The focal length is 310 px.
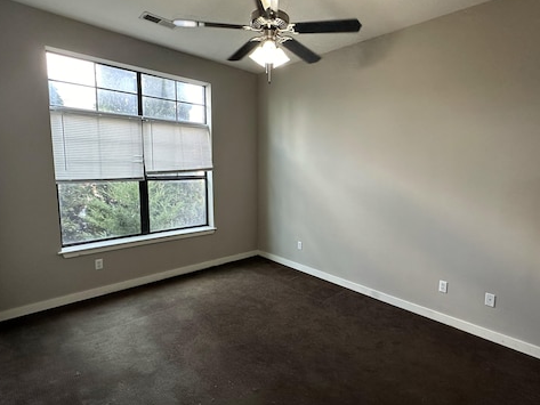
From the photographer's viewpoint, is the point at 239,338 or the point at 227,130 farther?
the point at 227,130

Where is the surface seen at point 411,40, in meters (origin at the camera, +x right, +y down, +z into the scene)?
(1.36, -1.55, 2.79)

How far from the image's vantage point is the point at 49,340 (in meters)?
2.73

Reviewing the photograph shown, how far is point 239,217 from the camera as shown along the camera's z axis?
15.3 feet

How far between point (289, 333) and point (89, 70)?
10.8 ft

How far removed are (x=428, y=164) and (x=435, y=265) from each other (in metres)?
0.96

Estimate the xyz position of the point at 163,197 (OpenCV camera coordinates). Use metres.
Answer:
(-1.31, -0.06, 4.07)

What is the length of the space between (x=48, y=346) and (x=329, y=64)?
3.79m

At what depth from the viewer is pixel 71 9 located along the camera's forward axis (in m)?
2.94

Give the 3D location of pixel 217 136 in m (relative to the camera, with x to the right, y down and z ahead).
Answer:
(-0.69, -0.91, 4.30)

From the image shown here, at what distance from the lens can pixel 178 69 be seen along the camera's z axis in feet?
12.7

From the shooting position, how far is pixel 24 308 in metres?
3.15

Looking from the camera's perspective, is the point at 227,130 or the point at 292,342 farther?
the point at 227,130

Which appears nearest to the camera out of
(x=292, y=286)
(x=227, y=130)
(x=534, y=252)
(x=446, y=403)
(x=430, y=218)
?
(x=446, y=403)

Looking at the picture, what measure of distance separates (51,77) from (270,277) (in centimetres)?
312

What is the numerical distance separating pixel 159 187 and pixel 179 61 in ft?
5.13

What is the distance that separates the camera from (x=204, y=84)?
165 inches

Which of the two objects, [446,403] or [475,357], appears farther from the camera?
[475,357]

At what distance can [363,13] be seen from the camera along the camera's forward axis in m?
2.62

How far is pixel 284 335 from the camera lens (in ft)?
8.76

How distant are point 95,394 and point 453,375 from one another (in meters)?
2.39

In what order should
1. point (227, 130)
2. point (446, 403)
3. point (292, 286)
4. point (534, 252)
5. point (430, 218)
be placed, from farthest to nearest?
point (227, 130) > point (292, 286) > point (430, 218) > point (534, 252) > point (446, 403)

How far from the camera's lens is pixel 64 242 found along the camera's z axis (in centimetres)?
342
